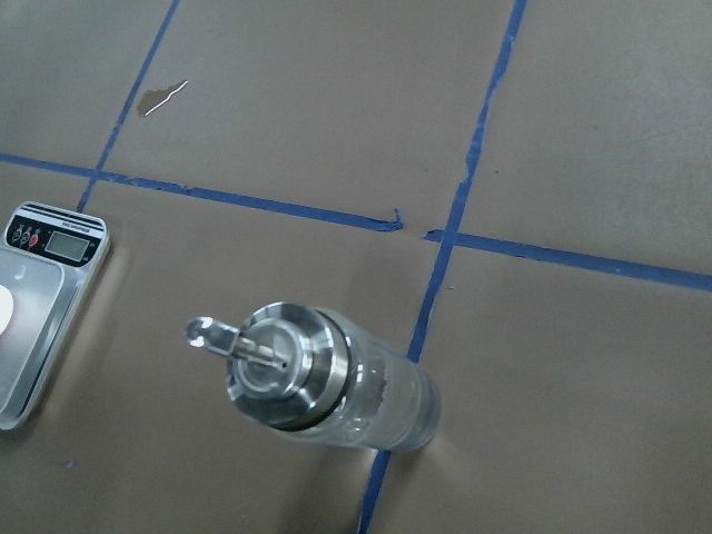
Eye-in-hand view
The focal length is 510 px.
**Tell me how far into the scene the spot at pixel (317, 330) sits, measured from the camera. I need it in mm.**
208mm

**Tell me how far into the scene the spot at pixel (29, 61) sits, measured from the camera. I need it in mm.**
674mm

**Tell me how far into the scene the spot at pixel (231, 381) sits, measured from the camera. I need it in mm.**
213mm

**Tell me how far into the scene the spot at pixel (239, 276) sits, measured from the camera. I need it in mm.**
435mm

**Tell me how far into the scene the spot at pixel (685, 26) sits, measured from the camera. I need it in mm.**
367mm

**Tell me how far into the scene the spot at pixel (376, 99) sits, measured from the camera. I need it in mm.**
445mm

